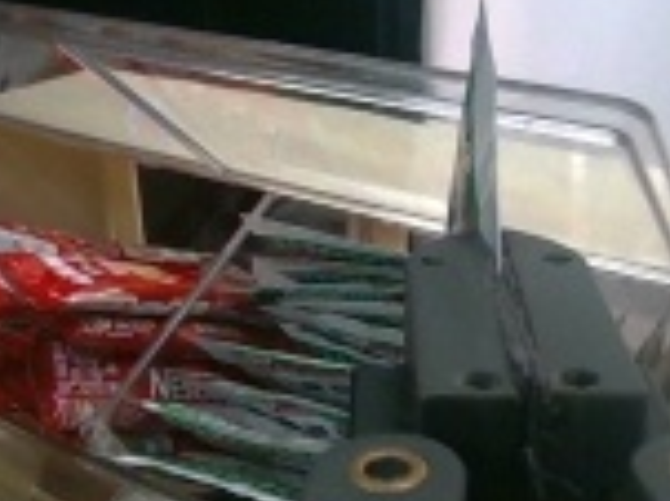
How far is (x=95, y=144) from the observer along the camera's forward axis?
0.304 meters

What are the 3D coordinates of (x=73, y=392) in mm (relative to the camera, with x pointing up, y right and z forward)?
(-35, -64, 243)

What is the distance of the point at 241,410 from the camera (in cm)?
25.6

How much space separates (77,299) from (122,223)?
0.185 meters

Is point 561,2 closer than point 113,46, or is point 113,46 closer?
point 113,46

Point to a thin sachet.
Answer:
(476, 126)

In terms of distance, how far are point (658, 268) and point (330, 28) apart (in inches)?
63.29

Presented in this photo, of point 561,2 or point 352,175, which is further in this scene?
point 561,2

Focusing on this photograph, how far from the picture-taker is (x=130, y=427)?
0.254 metres

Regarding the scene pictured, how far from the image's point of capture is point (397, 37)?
182.0 centimetres

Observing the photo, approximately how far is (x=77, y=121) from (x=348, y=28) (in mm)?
1488

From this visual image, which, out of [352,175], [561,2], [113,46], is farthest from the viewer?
[561,2]

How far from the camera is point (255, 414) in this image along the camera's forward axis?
0.254 metres

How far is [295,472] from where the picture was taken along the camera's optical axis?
9.19 inches

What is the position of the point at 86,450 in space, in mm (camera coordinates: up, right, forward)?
(-49, -61, 242)

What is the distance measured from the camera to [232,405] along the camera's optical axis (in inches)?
10.17

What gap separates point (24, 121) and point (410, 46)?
1.571 m

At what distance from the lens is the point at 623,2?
1.762 meters
